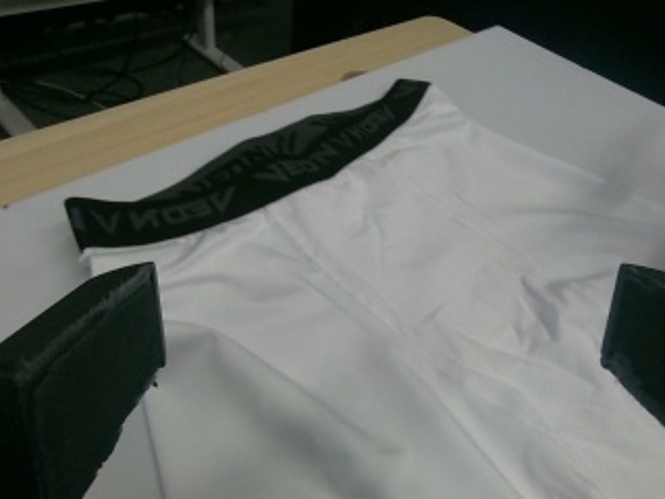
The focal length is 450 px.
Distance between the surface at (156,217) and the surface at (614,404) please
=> 285 millimetres
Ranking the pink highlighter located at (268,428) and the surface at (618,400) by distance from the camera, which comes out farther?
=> Pink highlighter not visible
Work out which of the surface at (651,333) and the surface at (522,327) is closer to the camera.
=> The surface at (651,333)
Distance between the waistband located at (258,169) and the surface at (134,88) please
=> 1579 millimetres
